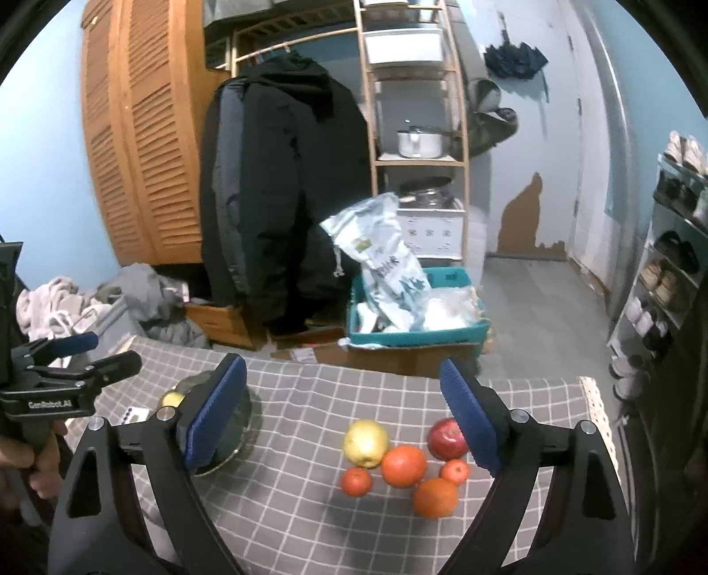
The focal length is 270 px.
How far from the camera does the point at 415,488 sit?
309 mm

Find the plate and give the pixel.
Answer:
(239, 425)

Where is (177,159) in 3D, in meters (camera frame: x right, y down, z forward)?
(-0.536, -0.411, 0.702)

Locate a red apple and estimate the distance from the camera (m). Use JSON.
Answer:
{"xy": [446, 439], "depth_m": 0.325}

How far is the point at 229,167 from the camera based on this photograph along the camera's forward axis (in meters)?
0.634

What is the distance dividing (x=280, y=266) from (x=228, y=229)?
181 mm

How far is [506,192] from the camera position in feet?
4.463

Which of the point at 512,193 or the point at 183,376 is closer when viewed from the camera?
the point at 183,376

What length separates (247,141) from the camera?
605mm

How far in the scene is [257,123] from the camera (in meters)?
0.586

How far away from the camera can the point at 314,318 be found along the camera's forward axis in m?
1.071

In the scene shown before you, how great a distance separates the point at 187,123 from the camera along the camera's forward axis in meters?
0.625

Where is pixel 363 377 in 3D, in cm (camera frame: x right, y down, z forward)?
(4.0, 16.7, 48.4)

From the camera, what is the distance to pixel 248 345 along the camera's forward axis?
1070 millimetres

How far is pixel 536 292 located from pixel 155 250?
185.9cm

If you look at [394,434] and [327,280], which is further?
[327,280]

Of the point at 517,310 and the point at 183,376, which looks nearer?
the point at 183,376

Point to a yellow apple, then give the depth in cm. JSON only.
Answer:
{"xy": [365, 443], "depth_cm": 33.3}

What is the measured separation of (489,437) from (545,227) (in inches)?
74.34

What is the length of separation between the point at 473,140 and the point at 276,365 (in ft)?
2.804
